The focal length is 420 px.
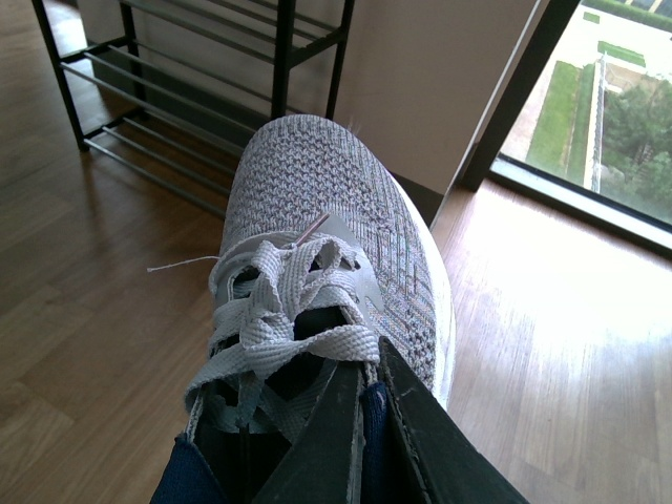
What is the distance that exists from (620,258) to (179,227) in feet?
3.691

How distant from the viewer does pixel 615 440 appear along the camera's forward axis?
0.753 m

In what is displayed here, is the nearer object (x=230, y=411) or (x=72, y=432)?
(x=230, y=411)

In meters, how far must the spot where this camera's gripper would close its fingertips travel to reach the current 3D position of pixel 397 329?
0.032

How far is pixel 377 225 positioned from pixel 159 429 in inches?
25.03

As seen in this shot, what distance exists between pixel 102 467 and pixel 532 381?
74.9 centimetres

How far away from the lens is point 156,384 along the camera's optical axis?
0.692m

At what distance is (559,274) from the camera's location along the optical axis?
1.020m

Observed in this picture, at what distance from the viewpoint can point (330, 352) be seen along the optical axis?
86 millimetres

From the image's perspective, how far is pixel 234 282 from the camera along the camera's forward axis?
0.119 m

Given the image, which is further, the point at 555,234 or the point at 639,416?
the point at 555,234

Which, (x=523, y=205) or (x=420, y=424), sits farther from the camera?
(x=523, y=205)

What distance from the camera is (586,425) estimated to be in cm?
76.3

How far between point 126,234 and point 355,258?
2.914ft

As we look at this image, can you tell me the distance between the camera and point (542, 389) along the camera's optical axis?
0.795 m

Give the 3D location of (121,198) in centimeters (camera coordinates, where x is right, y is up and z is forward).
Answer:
(-49.4, 13.3, 95.6)

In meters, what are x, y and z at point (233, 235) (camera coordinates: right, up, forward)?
(-0.039, 0.008, 0.159)

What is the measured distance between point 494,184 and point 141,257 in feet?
3.201

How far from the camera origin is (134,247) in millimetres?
875

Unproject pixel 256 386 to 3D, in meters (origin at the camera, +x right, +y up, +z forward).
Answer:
(-0.020, -0.032, 0.104)

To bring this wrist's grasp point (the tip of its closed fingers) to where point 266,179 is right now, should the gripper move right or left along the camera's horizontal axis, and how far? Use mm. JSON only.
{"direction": "left", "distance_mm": 37}

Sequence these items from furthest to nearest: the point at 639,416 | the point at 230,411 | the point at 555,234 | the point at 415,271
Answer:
the point at 555,234 > the point at 639,416 > the point at 415,271 > the point at 230,411

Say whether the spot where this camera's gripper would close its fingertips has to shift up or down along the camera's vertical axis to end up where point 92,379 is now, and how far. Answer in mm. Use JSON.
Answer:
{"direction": "down", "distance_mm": 178}

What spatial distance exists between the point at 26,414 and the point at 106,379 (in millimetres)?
113

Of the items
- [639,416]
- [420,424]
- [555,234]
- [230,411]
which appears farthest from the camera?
[555,234]

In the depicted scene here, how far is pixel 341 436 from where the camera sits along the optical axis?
0.066 meters

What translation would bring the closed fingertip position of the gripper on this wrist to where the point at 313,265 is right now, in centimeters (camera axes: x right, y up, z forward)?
(-1.4, 2.0, 1.3)
